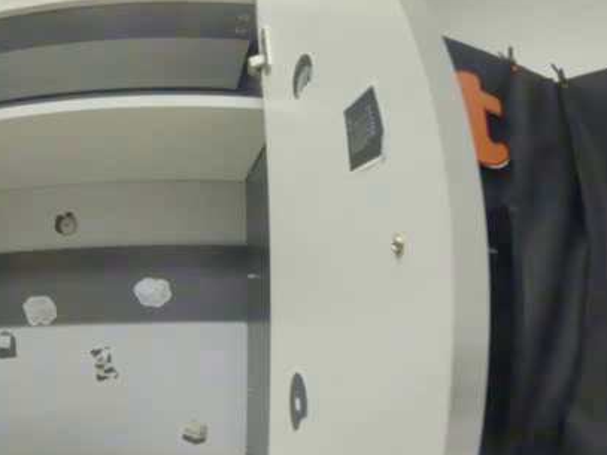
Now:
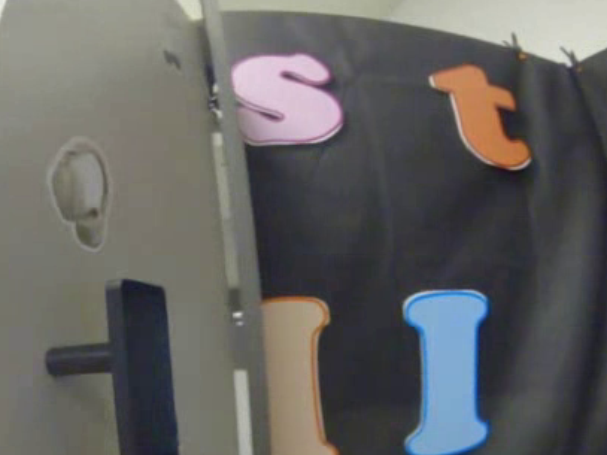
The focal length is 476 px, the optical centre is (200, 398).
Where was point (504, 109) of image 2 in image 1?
[492, 114]
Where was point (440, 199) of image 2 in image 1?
hidden
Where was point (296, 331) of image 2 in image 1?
hidden
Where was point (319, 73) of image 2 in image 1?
hidden
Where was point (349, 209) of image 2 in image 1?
hidden
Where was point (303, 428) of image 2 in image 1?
hidden
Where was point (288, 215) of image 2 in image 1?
hidden
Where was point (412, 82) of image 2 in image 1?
hidden
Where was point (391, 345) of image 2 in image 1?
hidden
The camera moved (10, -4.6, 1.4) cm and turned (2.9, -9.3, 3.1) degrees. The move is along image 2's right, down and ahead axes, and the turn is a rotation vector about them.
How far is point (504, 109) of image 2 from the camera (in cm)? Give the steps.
Match in image 1: (492, 114)
Lens distortion: too large to triangulate
Depth by eye ≈ 57.5 cm
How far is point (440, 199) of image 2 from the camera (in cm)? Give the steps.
Match in image 1: hidden, so can't triangulate
Depth by eye ≈ 63.4 cm
